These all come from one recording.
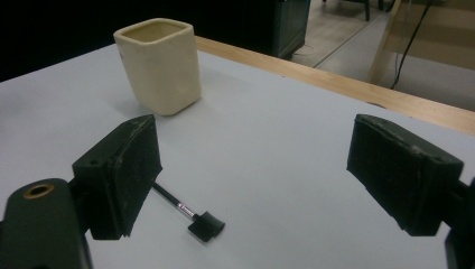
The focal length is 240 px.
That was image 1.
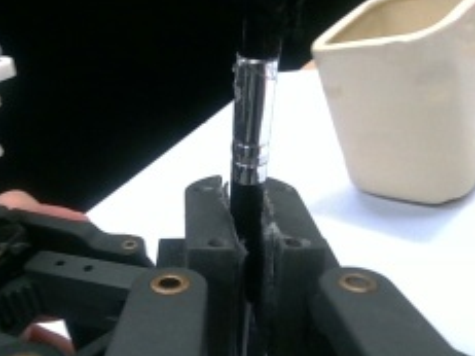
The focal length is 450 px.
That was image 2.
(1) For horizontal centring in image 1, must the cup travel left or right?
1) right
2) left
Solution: 1) right
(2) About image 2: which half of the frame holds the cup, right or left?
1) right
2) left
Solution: 1) right
